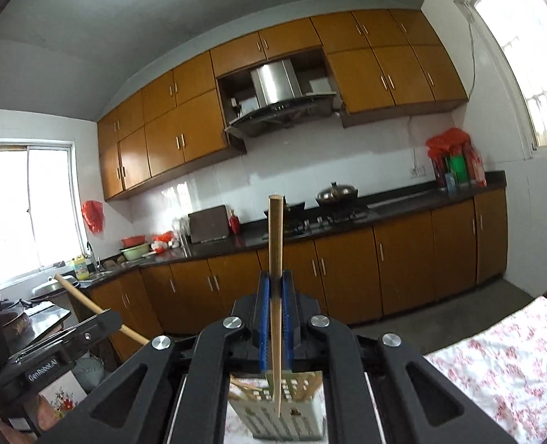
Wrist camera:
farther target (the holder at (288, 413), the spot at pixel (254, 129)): the spot at pixel (254, 129)
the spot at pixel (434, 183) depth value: 5.5 ft
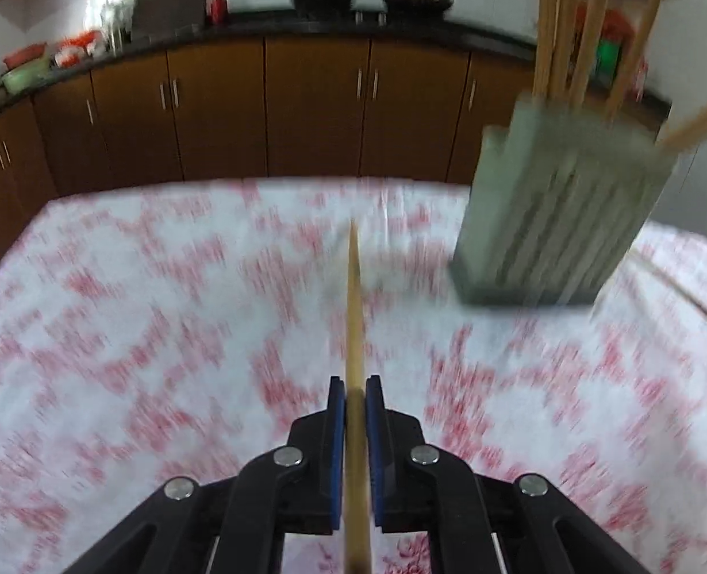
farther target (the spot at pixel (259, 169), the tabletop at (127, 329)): the spot at pixel (259, 169)
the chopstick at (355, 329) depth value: 0.5 ft
